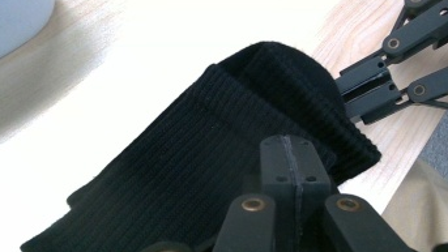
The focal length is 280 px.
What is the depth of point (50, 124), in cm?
12.7
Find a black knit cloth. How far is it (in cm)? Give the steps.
Position in the image: (157, 199)
Edges: (23, 246), (338, 93)
Span in pixels = sqrt((338 - 23)^2 + (246 - 93)^2) = 350 px
Physical span ≈ 14.2 cm
Distance = focal length * physical span / span in pixels = 280 * 14.2 / 350 = 11.4 cm
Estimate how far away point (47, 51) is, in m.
0.132
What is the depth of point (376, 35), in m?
0.198
